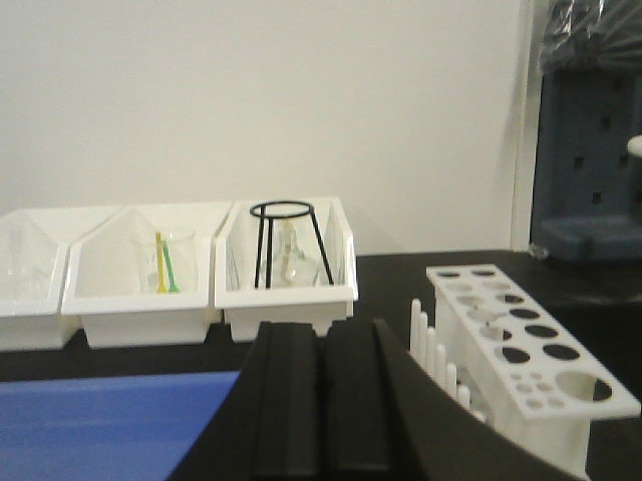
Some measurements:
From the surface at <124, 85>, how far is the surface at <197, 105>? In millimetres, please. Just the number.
107
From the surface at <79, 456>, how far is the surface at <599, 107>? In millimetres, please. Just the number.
783
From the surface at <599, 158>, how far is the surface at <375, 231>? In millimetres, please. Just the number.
359
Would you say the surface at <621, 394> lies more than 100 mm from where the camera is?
Yes.
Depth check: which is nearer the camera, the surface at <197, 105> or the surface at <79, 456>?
surface at <79, 456>
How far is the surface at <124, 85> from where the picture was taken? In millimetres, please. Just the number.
734
